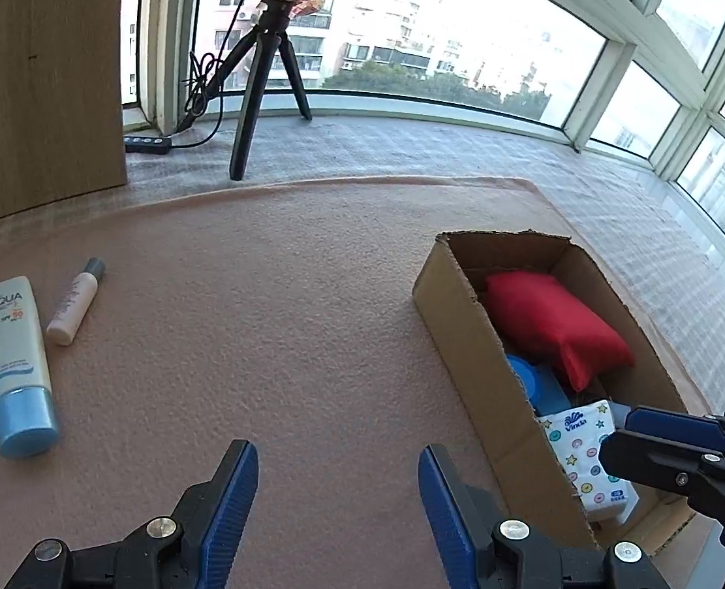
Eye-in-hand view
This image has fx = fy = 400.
[request] From the camera's point of view, which is nearer: the blue cap at (25, 422) or the pink felt-covered counter at (310, 317)?
[reply] the blue cap
[request] From the camera, how far is the slim beige cosmetic tube at (76, 309) in millimeters?
[reply] approx. 221mm
[request] Distance between the blue cap at (25, 422) and the spot at pixel (106, 384) please
I need it in millimeters.
[reply] approx. 63mm
[request] When you look at this picture and think about how far things are from the camera, which would you say is nearer, the spot at pixel (168, 151) or the spot at pixel (177, 428)?
[reply] the spot at pixel (177, 428)
